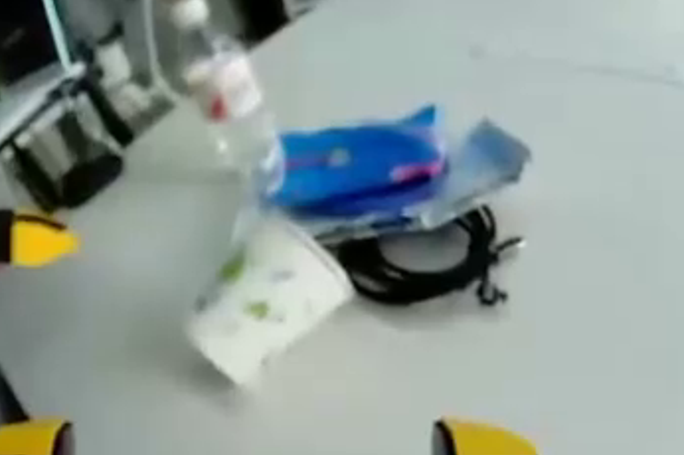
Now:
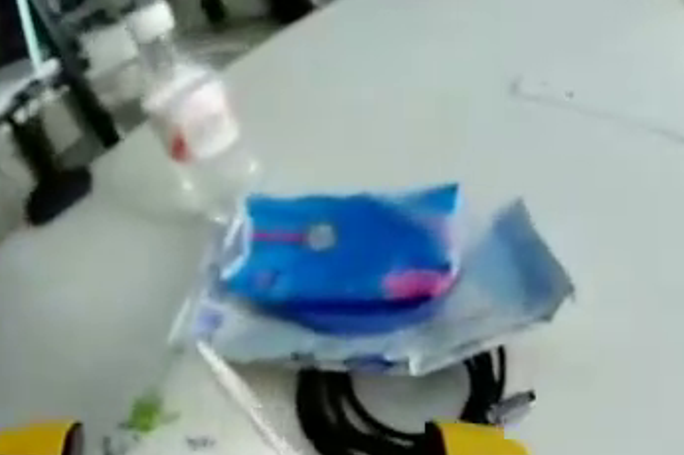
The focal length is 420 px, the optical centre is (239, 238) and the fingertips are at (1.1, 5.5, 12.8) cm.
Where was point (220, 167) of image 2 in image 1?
[250, 126]
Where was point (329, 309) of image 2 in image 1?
[354, 199]
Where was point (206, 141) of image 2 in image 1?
[240, 102]
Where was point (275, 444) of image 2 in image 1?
[337, 274]
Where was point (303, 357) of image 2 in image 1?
[341, 229]
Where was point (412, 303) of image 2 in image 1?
[416, 183]
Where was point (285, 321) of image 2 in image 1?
[321, 215]
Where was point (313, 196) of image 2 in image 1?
[330, 129]
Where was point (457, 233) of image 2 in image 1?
[441, 137]
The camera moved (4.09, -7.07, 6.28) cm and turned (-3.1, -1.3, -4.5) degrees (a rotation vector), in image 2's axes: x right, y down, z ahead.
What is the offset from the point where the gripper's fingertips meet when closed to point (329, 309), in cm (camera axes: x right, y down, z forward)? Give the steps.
In image 1: (354, 199)
Lens distortion: small
Without the rotation = (354, 199) rotated by (3.1, 1.3, 4.5) degrees = (369, 185)
Disparity in y = 185 - 309 = -124 px
Pixels from centre = 185 - 238 = -53 px
Depth = (focal length * move down - pixels from centre * move ahead) / disparity = (420 * (-7.07) - (-53) * 6.28) / (-124) = (-2969.4 - (-332.84)) / (-124) = -2636.56 / (-124) = 21.3 cm
Right of the camera = (x - centre x) * depth / focal length = (329 - 239) * 21.3 / 420 = 4.6 cm
Down from the camera = (y - centre y) * depth / focal length = (309 - 238) * 21.3 / 420 = 3.6 cm
From the fingertips = (right, down, depth) - fingertips = (4.6, 3.6, 21.3) - (1.1, 5.5, 12.8) = (3.5, -1.9, 8.5) cm
Is that point where the fingertips would close? no
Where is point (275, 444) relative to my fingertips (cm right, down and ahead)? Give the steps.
In image 1: (337, 274)
Lens distortion: too large to triangulate
Estimated depth ~ 15.4 cm
Right of the camera ~ 1.4 cm
Down from the camera ~ 8.3 cm
From the fingertips = (right, down, depth) - fingertips = (1.4, 8.3, 15.4) - (1.1, 5.5, 12.8) = (0.3, 2.8, 2.6) cm
Is that point where the fingertips would close? no
